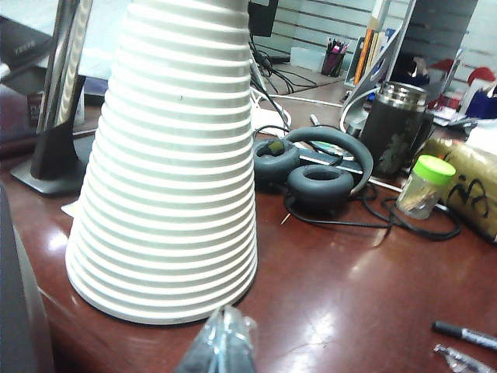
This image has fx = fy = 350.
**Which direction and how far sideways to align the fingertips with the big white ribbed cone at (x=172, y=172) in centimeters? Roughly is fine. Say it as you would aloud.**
Five centimetres to the left

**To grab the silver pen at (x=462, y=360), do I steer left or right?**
Right

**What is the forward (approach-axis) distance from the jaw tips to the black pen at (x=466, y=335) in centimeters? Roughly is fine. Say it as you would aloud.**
Fourteen centimetres

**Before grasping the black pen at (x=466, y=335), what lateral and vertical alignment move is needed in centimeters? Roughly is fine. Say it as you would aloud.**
Nineteen centimetres to the right, eighteen centimetres down

